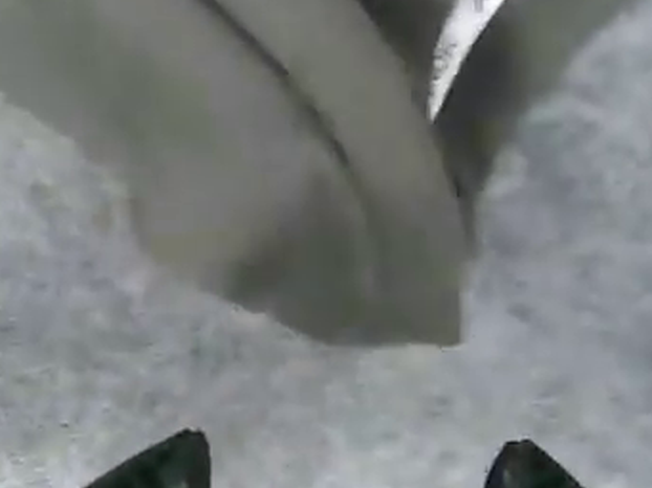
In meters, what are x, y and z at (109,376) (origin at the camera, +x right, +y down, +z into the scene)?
(-0.054, 0.033, 0.214)

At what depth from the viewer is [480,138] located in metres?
0.190

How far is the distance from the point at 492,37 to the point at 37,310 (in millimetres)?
121

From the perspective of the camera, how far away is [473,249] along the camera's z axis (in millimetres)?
201

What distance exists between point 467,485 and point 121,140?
4.90 inches

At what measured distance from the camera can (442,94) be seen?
0.186 metres

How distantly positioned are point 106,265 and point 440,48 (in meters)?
0.089

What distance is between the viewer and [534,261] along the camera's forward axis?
202 millimetres

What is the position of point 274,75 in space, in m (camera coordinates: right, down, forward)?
(-0.011, -0.035, 0.185)

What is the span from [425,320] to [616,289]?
4.3 cm

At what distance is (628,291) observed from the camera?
205 millimetres

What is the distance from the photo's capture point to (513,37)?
0.182 metres

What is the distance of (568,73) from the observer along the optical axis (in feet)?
0.608

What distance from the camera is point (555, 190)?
19.5cm

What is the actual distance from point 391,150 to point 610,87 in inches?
1.79

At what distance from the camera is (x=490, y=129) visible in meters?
0.190

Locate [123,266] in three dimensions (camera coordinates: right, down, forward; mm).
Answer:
(-48, 5, 202)
